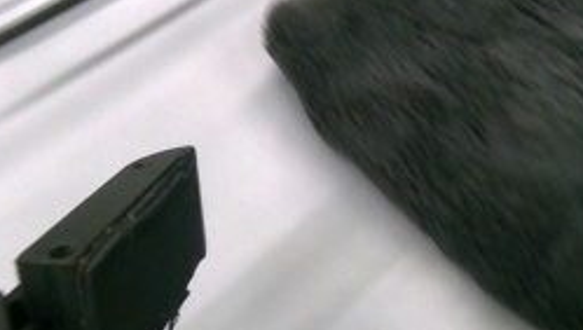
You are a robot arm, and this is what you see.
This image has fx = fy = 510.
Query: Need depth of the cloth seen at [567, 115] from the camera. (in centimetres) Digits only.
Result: 14.0
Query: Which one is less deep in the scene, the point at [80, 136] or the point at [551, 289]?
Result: point at [551, 289]
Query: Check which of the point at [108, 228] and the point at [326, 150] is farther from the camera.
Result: point at [326, 150]
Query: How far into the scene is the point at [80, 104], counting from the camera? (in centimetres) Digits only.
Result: 17.2
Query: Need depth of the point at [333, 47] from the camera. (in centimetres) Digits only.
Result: 14.9
